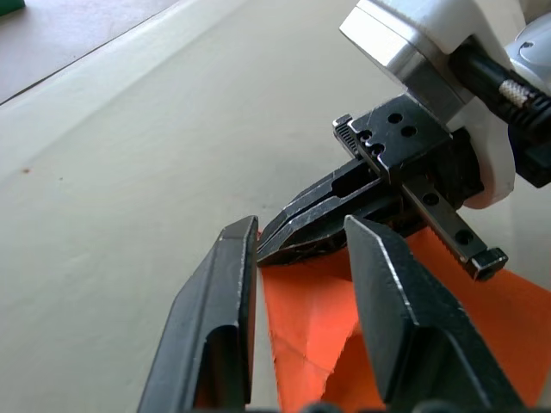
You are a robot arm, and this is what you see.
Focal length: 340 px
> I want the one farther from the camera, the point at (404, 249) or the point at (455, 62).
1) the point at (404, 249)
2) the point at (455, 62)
2) the point at (455, 62)
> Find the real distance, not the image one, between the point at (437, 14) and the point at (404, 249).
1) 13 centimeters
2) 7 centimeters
2) 7 centimeters
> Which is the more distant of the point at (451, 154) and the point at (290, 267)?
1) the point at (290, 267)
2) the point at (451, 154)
1) the point at (290, 267)
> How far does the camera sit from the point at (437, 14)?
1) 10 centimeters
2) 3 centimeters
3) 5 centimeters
1) 10 centimeters
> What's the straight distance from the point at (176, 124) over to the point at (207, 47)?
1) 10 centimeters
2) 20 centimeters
1) 10 centimeters
